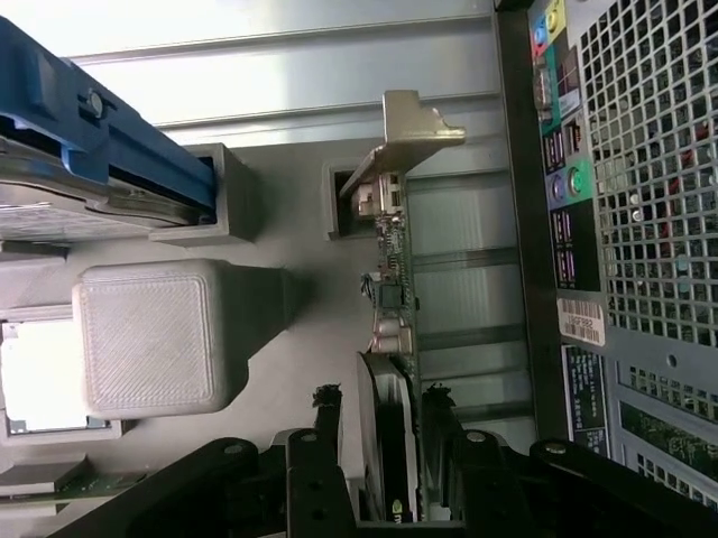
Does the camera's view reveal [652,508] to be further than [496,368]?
No

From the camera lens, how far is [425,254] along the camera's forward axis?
224 millimetres

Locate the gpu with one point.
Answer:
(393, 291)

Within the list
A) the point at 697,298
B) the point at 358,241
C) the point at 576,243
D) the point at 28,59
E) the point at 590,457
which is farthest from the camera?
the point at 358,241

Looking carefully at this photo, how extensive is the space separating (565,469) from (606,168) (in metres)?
0.115

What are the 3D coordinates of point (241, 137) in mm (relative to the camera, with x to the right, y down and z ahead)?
(-59, -70, 224)

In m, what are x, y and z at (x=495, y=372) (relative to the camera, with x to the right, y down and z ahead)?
(0.070, 0.050, 0.224)

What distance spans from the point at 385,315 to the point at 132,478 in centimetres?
15.4

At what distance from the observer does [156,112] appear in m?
0.224

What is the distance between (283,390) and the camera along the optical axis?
8.61 inches

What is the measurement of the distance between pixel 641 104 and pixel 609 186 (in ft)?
0.101

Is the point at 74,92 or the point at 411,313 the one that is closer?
the point at 74,92

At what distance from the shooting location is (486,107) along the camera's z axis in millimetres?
221

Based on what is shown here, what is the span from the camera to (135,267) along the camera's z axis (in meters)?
0.079

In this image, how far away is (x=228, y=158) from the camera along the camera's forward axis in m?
0.183

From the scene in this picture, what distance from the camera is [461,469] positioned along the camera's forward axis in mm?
91

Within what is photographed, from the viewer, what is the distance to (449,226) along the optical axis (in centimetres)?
22.4

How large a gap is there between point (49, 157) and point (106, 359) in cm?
4.3
